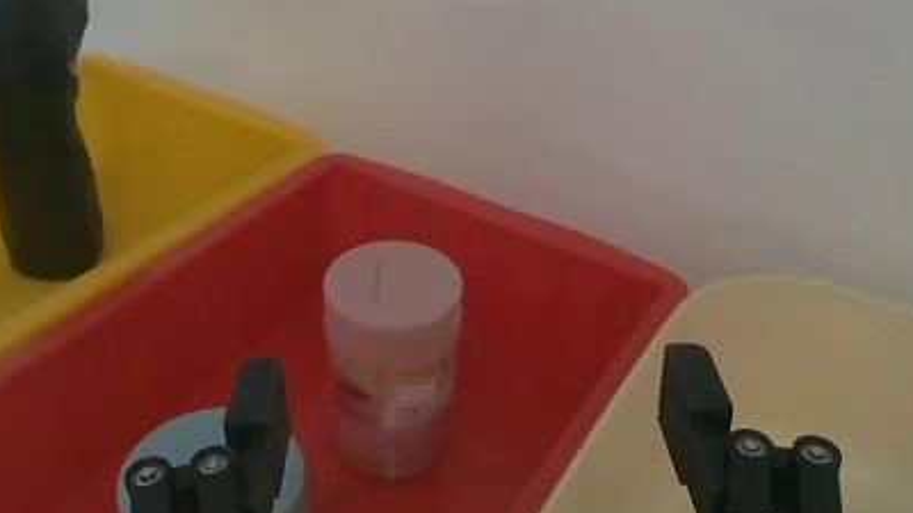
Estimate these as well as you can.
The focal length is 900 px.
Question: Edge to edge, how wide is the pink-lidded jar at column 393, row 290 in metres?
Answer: 0.045

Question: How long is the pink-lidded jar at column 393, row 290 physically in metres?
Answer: 0.091

